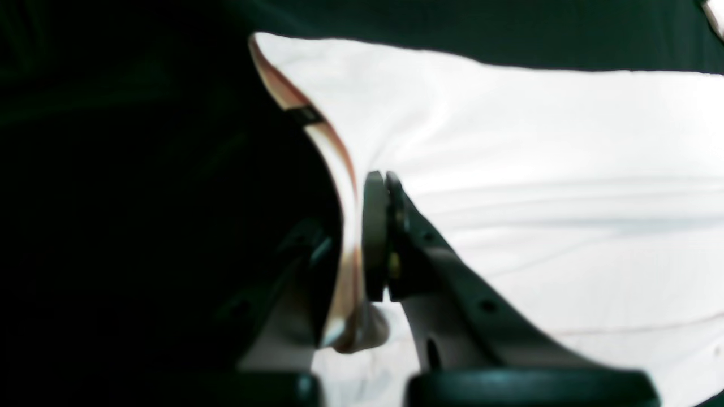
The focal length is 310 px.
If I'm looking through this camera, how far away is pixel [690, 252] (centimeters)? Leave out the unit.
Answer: 21.3
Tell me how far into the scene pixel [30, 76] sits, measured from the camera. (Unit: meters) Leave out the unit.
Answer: 0.154
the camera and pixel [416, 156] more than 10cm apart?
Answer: yes
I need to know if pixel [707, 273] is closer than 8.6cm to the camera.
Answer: no
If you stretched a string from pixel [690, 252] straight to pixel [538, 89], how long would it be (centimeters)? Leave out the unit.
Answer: 15.8
